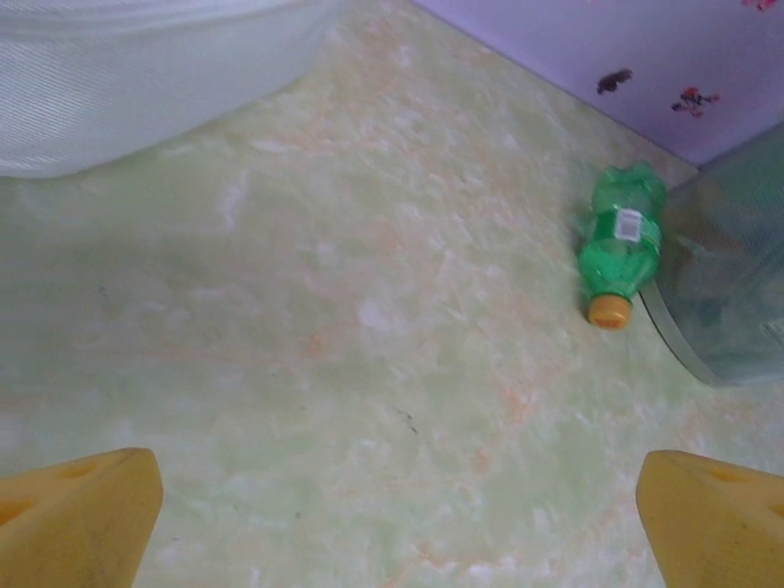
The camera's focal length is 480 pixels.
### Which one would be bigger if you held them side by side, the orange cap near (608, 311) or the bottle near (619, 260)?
the bottle

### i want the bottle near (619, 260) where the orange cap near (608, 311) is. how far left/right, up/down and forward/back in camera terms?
left 1.4cm, down 4.1cm, back 1.2cm

